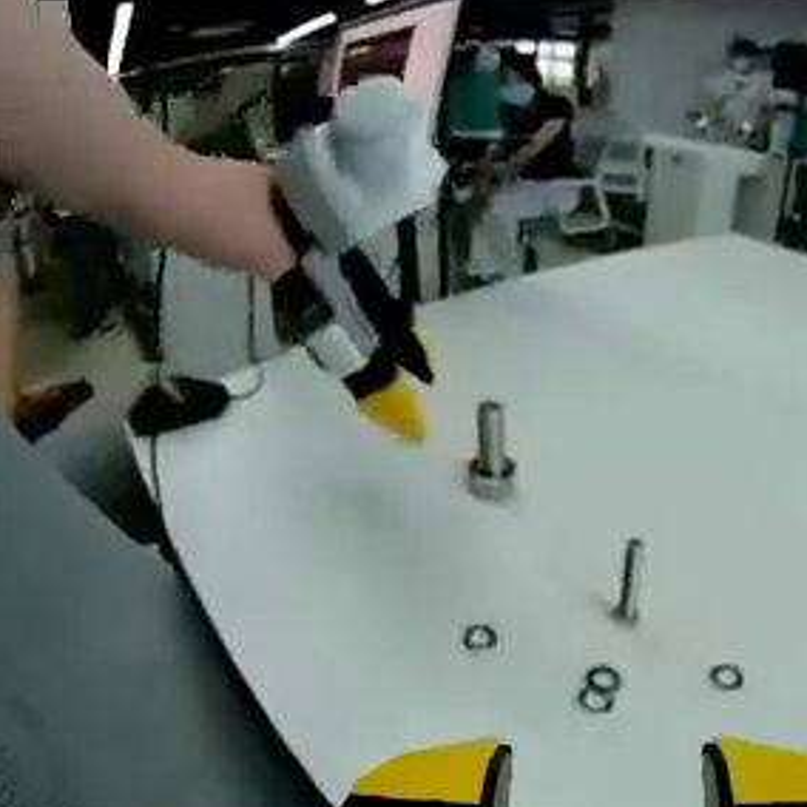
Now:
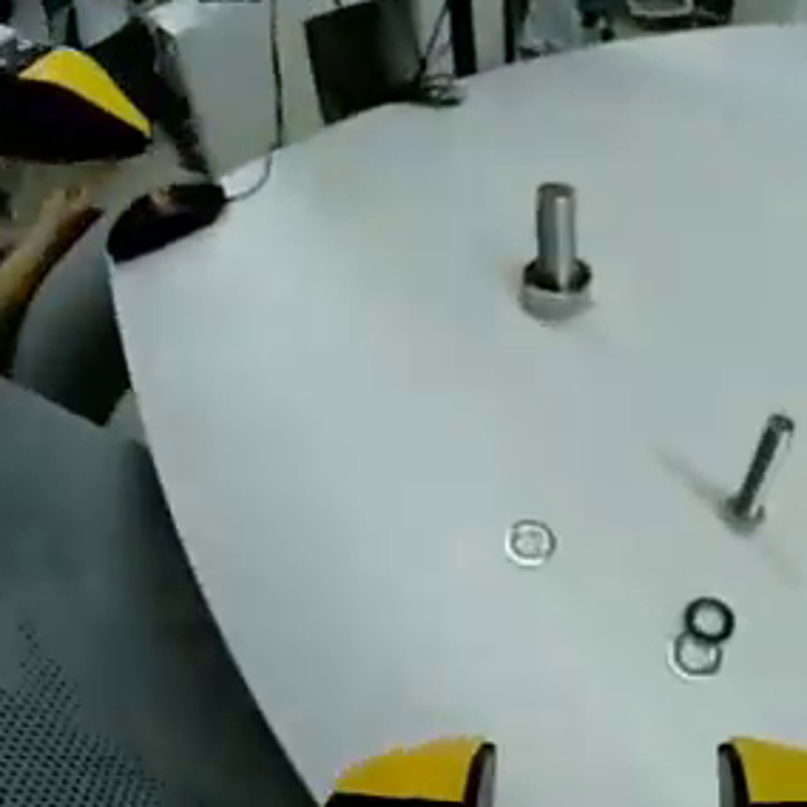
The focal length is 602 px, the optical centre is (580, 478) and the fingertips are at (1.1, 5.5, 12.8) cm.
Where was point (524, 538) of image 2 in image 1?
[474, 636]
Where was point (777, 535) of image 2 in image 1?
[649, 627]
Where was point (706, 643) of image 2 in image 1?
[602, 693]
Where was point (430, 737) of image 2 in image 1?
[446, 742]
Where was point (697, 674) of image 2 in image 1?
[598, 713]
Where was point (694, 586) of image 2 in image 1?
[592, 659]
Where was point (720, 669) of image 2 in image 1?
[613, 710]
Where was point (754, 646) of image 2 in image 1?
[636, 695]
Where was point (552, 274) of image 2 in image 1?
[488, 466]
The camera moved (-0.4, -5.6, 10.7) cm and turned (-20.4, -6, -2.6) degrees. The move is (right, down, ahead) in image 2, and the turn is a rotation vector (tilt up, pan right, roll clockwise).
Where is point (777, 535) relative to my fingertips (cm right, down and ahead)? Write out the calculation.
In image 1: (649, 627)
Lens distortion: small
Without the rotation = (649, 627) rotated by (20.4, 6, 2.6) degrees = (710, 414)
Disparity in y = 414 − 535 = -121 px
Pixels from centre = 414 − 478 = -64 px
Depth = (focal length × move down − pixels from centre × move ahead) ÷ disparity = (602 × (-5.6) − (-64) × 10.7) ÷ (-121) = (-3371.2 − (-684.8)) ÷ (-121) = -2686.4 ÷ (-121) = 22.2 cm
Right of the camera ≈ 7.5 cm
Down from the camera ≈ 2.2 cm
Offset = (right, down, depth) − fingertips = (7.5, 2.2, 22.2) − (1.1, 5.5, 12.8) = (6.4, -3.3, 9.4) cm
Is that point where the fingertips would close? no
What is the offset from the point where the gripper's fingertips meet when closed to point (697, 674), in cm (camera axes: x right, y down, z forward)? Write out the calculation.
In image 1: (598, 713)
Lens distortion: small
Without the rotation = (598, 713) rotated by (20.4, 6, 2.6) degrees = (653, 490)
Disparity in y = 490 − 674 = -184 px
Pixels from centre = 490 − 478 = 12 px
Depth = (focal length × move down − pixels from centre × move ahead) ÷ disparity = (602 × (-5.6) − 12 × 10.7) ÷ (-184) = (-3371.2 − 128.4) ÷ (-184) = -3499.6 ÷ (-184) = 19.0 cm
Right of the camera ≈ 3.9 cm
Down from the camera ≈ 6.5 cm
Offset = (right, down, depth) − fingertips = (3.9, 6.5, 19.0) − (1.1, 5.5, 12.8) = (2.8, 1.0, 6.2) cm
Is that point where the fingertips would close? no
